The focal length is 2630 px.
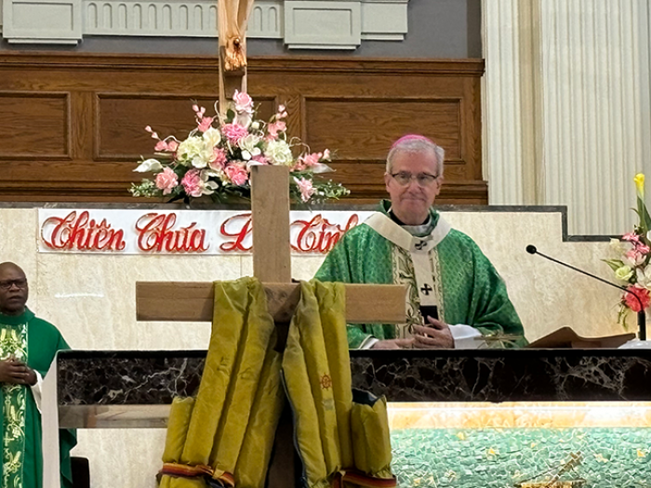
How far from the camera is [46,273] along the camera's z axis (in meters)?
12.9

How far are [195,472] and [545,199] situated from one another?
1176 cm

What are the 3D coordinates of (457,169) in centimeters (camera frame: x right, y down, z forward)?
(86, -49, 1719)

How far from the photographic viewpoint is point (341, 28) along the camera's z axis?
17.6m

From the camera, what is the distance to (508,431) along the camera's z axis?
245 inches

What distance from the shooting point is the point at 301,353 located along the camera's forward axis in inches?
205

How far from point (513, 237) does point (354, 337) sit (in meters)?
6.04

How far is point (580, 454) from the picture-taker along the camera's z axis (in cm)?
623

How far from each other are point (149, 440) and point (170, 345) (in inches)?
19.9

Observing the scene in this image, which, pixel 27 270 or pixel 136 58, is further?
pixel 136 58

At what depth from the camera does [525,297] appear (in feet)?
43.8

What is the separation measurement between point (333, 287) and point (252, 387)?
0.30 metres

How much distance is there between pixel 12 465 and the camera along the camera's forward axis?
12.5 m

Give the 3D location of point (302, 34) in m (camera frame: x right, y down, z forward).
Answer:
(-0.15, -1.39, 17.42)

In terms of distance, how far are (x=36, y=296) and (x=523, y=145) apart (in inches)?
203

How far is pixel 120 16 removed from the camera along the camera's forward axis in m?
17.2

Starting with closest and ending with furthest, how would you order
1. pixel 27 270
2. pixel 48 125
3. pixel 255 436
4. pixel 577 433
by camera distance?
pixel 255 436
pixel 577 433
pixel 27 270
pixel 48 125

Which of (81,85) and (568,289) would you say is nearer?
(568,289)

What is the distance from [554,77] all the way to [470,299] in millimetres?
8434

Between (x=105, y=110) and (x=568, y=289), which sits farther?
(x=105, y=110)

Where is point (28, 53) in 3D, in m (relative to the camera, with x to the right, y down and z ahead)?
(-1.90, -1.22, 16.81)

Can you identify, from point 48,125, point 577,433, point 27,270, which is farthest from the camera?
point 48,125

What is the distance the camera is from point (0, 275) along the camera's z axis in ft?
40.4
